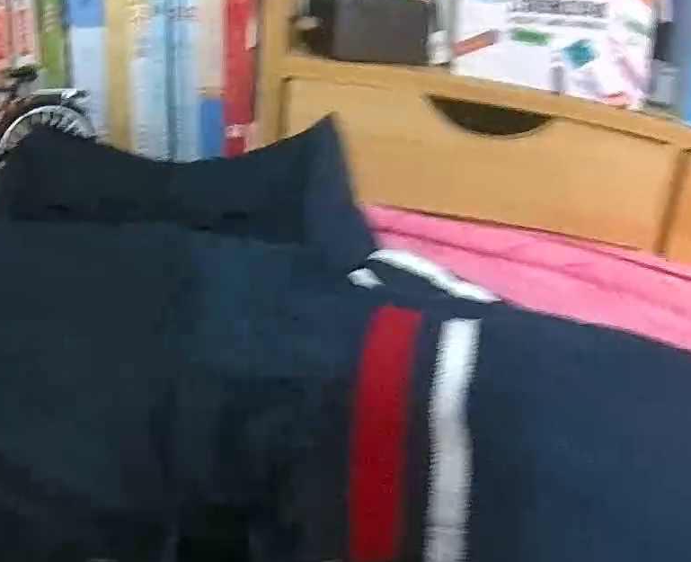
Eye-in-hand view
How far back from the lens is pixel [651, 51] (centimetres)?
36.9 centimetres
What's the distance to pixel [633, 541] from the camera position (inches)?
6.5 inches
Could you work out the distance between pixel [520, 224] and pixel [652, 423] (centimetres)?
20.0 centimetres
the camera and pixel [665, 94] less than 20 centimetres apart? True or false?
false
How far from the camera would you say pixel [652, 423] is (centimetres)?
20.4 centimetres
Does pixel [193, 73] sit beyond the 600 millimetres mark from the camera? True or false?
false
